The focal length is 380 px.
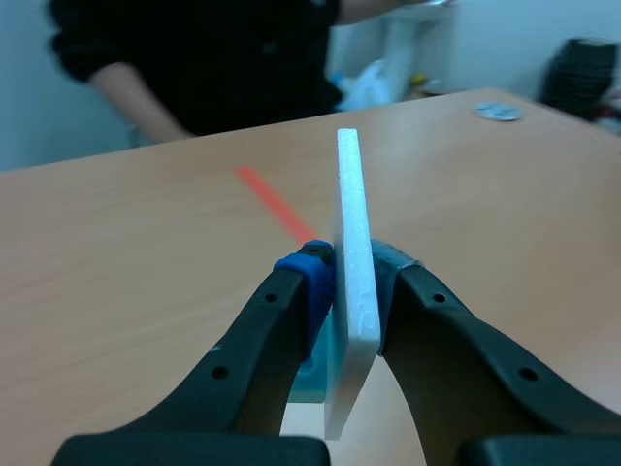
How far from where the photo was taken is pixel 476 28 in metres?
1.43

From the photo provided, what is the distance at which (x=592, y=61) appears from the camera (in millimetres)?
1357

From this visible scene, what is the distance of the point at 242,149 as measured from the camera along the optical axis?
0.50m

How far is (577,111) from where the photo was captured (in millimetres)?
1417

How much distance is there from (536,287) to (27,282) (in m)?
0.43

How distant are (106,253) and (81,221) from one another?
0.202ft

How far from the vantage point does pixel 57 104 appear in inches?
32.02

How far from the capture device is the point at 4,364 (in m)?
0.25

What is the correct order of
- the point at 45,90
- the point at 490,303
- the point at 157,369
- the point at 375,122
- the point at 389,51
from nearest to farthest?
the point at 157,369 < the point at 490,303 < the point at 375,122 < the point at 45,90 < the point at 389,51

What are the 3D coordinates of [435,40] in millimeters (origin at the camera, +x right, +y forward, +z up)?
(459, 1433, 758)

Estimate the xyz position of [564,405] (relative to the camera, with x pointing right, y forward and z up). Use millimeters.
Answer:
(40, 60, -26)

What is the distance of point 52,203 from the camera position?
0.39 meters

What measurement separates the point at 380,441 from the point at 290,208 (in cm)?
24.3

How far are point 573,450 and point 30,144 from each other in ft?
3.44

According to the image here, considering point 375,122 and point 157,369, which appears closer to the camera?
point 157,369

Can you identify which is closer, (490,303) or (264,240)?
(490,303)

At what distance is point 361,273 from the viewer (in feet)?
0.31

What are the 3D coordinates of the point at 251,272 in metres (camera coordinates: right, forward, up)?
(-0.053, 0.329, -0.028)

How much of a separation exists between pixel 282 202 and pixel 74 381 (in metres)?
0.24

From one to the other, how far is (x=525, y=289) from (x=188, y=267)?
29.2 centimetres

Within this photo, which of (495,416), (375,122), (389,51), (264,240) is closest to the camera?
(495,416)

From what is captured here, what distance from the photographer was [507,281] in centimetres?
33.6

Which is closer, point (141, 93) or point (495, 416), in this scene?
point (495, 416)
